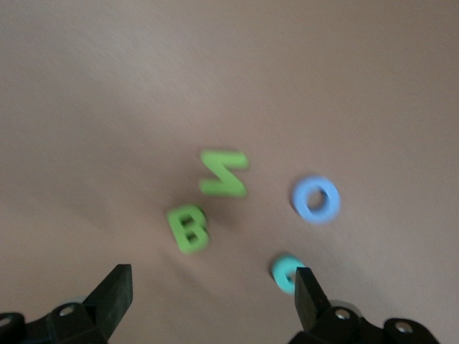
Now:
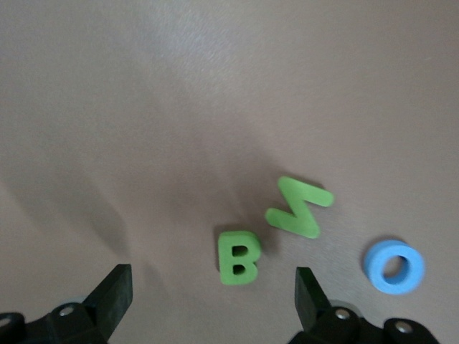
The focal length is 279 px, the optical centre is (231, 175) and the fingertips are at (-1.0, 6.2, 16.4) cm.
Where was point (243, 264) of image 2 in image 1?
[194, 231]
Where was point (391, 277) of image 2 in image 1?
[316, 210]
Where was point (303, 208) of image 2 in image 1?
[224, 172]
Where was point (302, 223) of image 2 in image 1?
[227, 185]
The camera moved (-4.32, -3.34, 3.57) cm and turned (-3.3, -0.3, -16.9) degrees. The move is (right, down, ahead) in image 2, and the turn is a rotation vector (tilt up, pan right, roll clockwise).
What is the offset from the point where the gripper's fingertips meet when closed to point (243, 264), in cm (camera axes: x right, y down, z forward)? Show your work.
Same point in image 1: (194, 231)
Lens distortion: small
With the camera's turn undone = (194, 231) rotated by (3.3, 0.3, 16.9) degrees = (184, 202)
Parallax in y = 202 − 264 = -62 px
Pixels from centre = 202 − 175 = 27 px
Depth = (focal length × move down − pixels from centre × move ahead) / parallax = (279 × (-3.34) − 27 × 3.57) / (-62) = (-931.86 − 96.39) / (-62) = -1028.25 / (-62) = 16.6 cm
Right of the camera = (x − centre x) × depth / focal length = (243 − 231) × 16.6 / 279 = 0.7 cm
Down from the camera = (y − centre y) × depth / focal length = (264 − 175) × 16.6 / 279 = 5.3 cm
Offset = (right, down, depth) − fingertips = (0.7, 5.3, 16.6) − (-1.0, 6.2, 16.4) = (1.7, -0.9, 0.2) cm
Between the fingers? yes
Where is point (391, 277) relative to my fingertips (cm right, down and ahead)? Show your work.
Same point in image 1: (316, 210)
Lens distortion: small
With the camera's turn undone = (316, 210) rotated by (3.3, 0.3, 16.9) degrees = (305, 217)
Parallax in x = 305 − 391 = -86 px
Pixels from centre = 305 − 231 = 74 px
Depth = (focal length × move right − pixels from centre × move ahead) / parallax = (279 × (-4.32) − 74 × 3.57) / (-86) = (-1205.28 − 264.18) / (-86) = -1469.46 / (-86) = 17.1 cm
Right of the camera ≈ 9.9 cm
Down from the camera ≈ 6.4 cm
Offset = (right, down, depth) − fingertips = (9.9, 6.4, 17.1) − (-1.0, 6.2, 16.4) = (10.9, 0.2, 0.7) cm
Between the fingers? no
